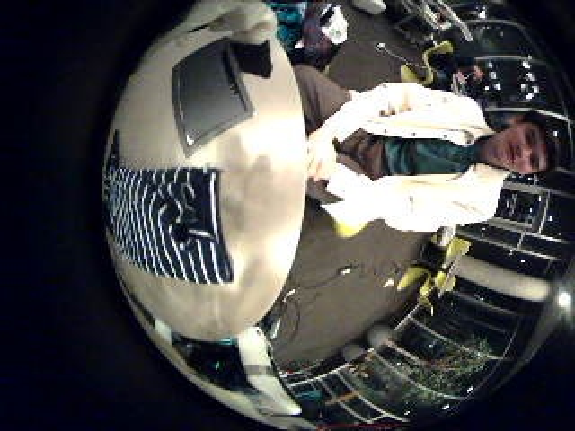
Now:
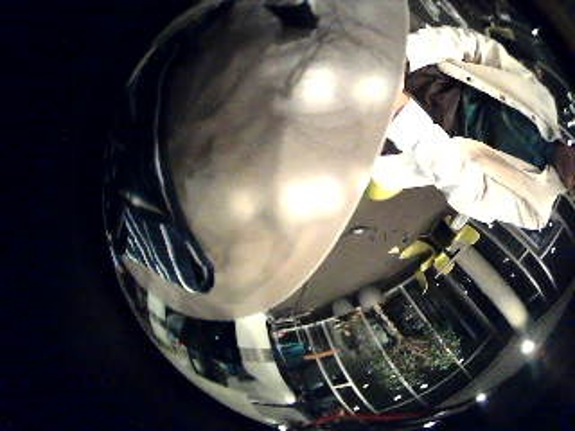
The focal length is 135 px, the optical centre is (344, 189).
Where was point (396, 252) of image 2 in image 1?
[391, 284]
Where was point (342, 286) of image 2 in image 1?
[344, 331]
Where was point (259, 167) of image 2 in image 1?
[256, 222]
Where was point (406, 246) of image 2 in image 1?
[401, 276]
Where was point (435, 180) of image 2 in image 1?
[373, 215]
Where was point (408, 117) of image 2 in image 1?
[341, 176]
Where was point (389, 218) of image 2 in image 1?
[372, 253]
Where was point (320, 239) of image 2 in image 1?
[285, 253]
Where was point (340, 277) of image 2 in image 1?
[340, 322]
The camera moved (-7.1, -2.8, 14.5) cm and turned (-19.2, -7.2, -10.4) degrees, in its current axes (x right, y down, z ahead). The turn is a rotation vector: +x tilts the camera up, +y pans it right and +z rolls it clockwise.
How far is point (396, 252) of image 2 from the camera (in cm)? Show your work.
In image 1: (391, 284)
Lens distortion: too large to triangulate
Estimated depth ≈ 203.8 cm
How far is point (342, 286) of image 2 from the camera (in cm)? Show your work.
In image 1: (344, 331)
Lens distortion: too large to triangulate
Estimated depth ≈ 194.9 cm
